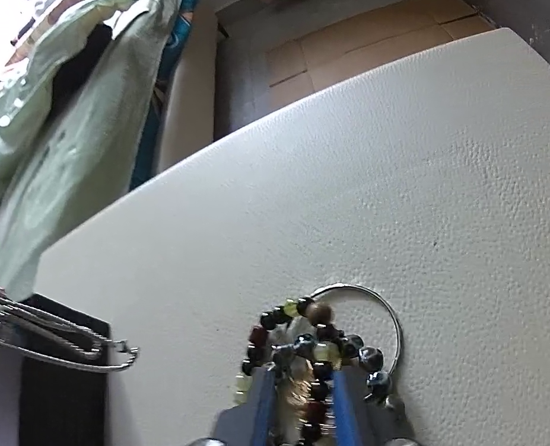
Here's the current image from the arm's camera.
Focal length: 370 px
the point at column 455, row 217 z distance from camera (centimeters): 13.5
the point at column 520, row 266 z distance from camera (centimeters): 11.2
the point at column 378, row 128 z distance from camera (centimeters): 17.9
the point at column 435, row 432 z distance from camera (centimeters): 10.0
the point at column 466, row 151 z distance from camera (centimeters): 14.7
